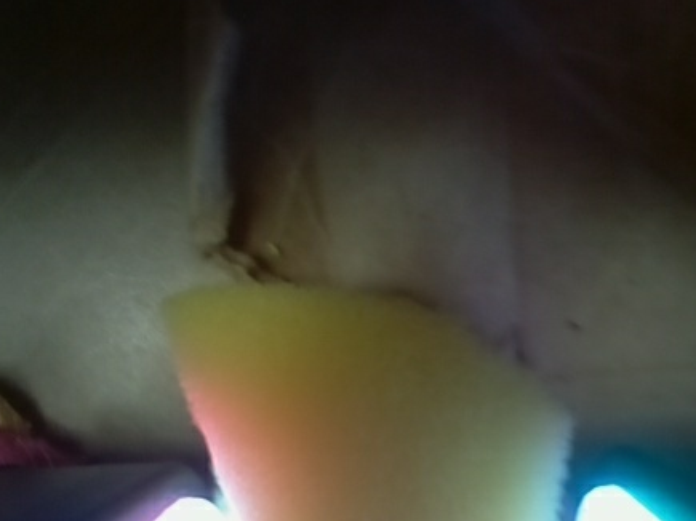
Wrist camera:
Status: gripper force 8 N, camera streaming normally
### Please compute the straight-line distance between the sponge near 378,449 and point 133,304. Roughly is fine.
Around 4 centimetres.

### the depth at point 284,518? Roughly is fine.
The camera is 8 centimetres from point 284,518.

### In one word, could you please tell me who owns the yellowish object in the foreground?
Unknown

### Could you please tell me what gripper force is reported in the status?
The reported gripper force is 8 N.

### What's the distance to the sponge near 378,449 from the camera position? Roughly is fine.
It's 8 centimetres away.

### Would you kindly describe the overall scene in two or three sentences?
A yellowish, soft-looking object rises from the bottom of the view, with a bright glow on either side of it. Behind it is a dim, greyish surface with darker areas towards the top. The picture is rather blurry, so fine details are hard to make out.

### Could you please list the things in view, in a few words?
Yellowish spongy-looking object, bright lights, greyish surface

